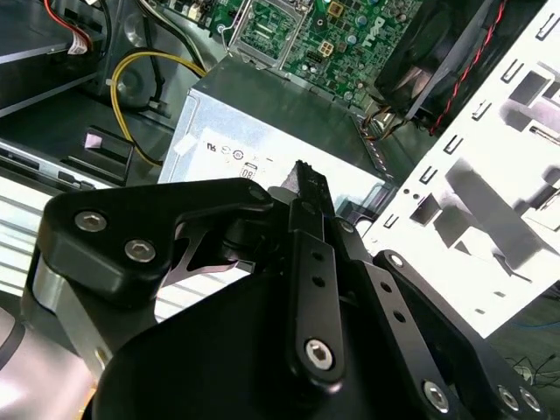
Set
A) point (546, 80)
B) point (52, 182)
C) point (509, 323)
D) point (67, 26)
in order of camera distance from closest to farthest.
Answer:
point (52, 182)
point (67, 26)
point (546, 80)
point (509, 323)

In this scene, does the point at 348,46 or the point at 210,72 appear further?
the point at 348,46

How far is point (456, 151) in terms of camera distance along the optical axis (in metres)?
0.196

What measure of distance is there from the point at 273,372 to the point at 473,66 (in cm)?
18.7

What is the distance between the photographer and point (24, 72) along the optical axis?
23.2 cm

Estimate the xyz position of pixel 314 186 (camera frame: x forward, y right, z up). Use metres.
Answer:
(0.151, 0.015, 0.009)

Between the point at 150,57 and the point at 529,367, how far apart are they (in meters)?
2.494

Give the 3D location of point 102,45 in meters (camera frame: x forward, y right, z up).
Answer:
(0.323, -0.166, 0.153)

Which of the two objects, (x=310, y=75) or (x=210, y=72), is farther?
(x=310, y=75)

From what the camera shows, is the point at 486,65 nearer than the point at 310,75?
Yes

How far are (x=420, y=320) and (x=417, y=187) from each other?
4.89 inches

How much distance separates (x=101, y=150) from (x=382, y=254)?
193 millimetres

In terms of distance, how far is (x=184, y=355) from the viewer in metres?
0.062

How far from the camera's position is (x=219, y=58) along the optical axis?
32.9cm

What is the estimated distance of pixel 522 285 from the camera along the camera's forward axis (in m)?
0.480

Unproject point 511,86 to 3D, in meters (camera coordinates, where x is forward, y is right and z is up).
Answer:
(0.175, 0.119, 0.062)

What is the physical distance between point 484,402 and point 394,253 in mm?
54

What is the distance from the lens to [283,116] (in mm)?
234

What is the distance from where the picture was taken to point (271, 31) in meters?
0.306

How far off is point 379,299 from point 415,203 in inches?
5.70

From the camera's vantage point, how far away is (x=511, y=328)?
1.771 m

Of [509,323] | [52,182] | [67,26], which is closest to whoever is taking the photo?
[52,182]

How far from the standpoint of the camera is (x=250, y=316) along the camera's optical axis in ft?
0.253
